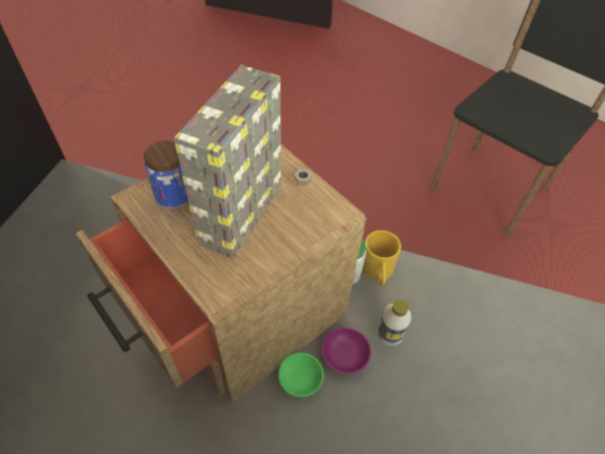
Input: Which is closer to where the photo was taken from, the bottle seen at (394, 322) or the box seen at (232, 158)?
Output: The box
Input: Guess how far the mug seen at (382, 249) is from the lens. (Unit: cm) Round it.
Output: About 112 cm
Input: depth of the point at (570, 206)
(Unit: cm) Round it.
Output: About 225 cm
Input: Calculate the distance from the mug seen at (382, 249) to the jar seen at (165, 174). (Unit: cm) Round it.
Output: About 57 cm
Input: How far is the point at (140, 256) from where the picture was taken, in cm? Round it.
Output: About 89 cm
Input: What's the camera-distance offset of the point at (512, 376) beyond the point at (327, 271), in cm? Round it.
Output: About 15 cm
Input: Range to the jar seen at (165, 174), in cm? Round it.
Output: About 72 cm
